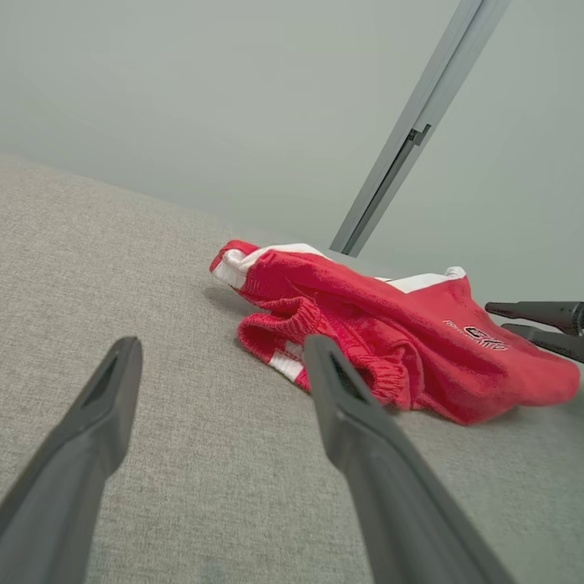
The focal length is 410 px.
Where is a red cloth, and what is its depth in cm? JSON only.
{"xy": [438, 361], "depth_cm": 25.2}
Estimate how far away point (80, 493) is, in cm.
6.8
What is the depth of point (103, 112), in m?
0.624
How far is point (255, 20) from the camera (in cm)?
56.2
